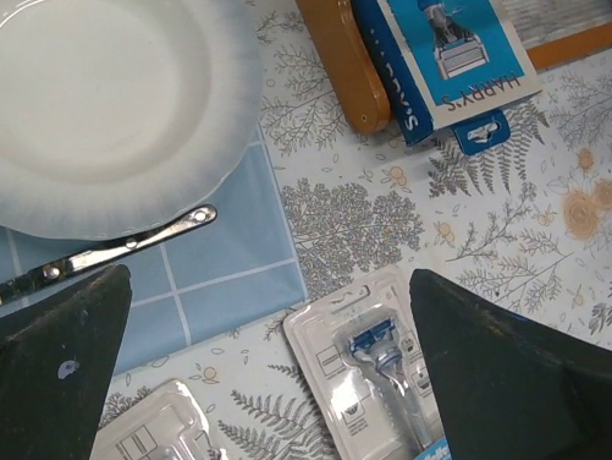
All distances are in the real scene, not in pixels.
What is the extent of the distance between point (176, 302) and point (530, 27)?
0.403 m

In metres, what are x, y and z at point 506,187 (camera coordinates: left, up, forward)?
(-0.171, 0.036, 0.419)

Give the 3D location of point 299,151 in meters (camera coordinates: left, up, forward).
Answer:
(0.005, 0.057, 0.347)

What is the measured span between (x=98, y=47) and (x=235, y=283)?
0.172 m

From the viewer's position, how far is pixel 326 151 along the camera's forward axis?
0.356 meters

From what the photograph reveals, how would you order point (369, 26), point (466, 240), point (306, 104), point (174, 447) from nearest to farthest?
point (174, 447) → point (369, 26) → point (306, 104) → point (466, 240)

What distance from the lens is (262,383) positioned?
31.2 centimetres

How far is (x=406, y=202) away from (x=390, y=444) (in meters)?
0.174

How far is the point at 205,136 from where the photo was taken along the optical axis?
28.3 cm

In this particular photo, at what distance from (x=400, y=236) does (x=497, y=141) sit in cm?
9.9

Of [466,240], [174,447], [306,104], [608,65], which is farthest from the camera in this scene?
[608,65]

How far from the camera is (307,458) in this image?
1.041 feet

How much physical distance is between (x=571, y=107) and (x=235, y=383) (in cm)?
40.0

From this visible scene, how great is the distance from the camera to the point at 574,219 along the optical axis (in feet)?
1.461

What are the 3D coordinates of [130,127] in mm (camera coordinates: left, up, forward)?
(109, 63, 290)

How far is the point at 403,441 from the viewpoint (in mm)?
336

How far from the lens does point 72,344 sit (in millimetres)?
106

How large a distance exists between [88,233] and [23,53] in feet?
0.399

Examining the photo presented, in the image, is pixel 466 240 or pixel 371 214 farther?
pixel 466 240

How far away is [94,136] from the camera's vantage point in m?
0.281

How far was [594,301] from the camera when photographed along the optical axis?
0.440 metres

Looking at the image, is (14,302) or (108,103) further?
(108,103)

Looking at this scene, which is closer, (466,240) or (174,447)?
(174,447)
